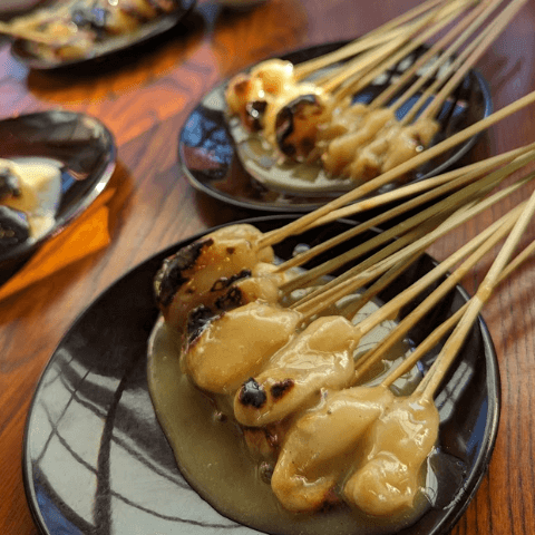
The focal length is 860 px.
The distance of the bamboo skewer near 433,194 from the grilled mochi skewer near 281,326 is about 70 mm.
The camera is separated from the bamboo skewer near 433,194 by 288 mm.
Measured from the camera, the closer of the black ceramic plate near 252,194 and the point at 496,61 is the black ceramic plate near 252,194.
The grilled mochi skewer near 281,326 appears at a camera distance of 266 mm.
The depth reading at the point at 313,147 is 367 mm.
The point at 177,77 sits 480 mm from the camera.
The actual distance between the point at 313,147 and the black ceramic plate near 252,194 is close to 35 mm.
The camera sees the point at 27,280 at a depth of 361 mm.
